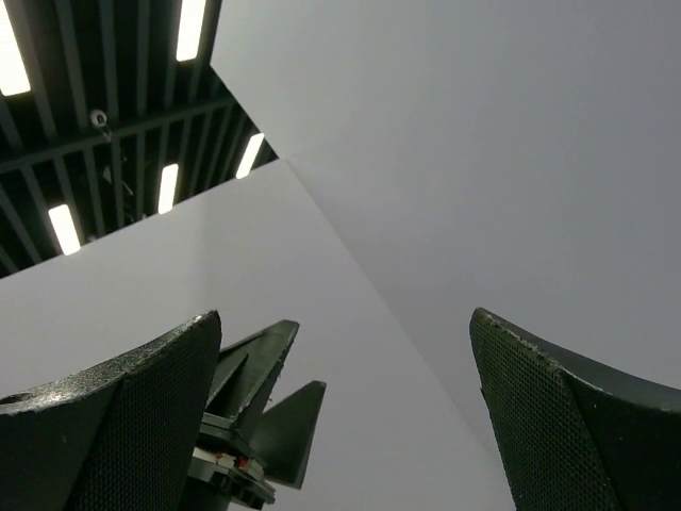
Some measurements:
In the real scene, the surface at (580, 472) and the surface at (53, 154) are separated by 103.2 in, point to point.
The Euclidean distance from the surface at (256, 236) to the surface at (308, 495) measures 18.7 in.
The surface at (53, 154) sits deeper in the scene than the surface at (256, 236), by 50.3 in.
The surface at (580, 472) sits 3.2 in from the camera.
The difference in camera distance, the surface at (510, 435) minus the surface at (64, 471), is 1.9 in.
Between the surface at (446, 421) and the surface at (308, 495), the greater distance from the camera belongs to the surface at (446, 421).
